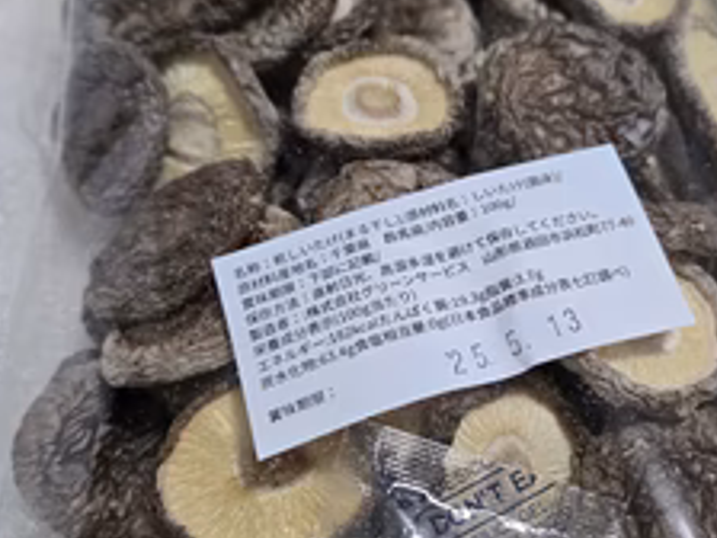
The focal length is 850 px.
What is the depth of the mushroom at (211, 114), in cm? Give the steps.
Edge pixels: (211, 46), (211, 164)
True size ≈ 2.6 cm
Apparent size = 164 - 46 = 118 px
Depth = focal length * true size / apparent size = 850 * 2.6 / 118 = 18.7 cm
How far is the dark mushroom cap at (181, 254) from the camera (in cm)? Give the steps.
Edge pixels: (231, 160), (102, 332)
True size ≈ 4.3 cm
Apparent size = sqrt((231 - 102)^2 + (332 - 160)^2) = 215 px
Depth = focal length * true size / apparent size = 850 * 4.3 / 215 = 17.0 cm
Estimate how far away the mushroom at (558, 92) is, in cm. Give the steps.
Edge pixels: (474, 92), (666, 94)
True size ≈ 4.7 cm
Apparent size = sqrt((666 - 474)^2 + (94 - 92)^2) = 192 px
Depth = focal length * true size / apparent size = 850 * 4.7 / 192 = 20.8 cm
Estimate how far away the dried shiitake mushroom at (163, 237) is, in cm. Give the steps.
Edge pixels: (235, 160), (101, 336)
True size ≈ 4.5 cm
Apparent size = sqrt((235 - 101)^2 + (336 - 160)^2) = 221 px
Depth = focal length * true size / apparent size = 850 * 4.5 / 221 = 17.3 cm
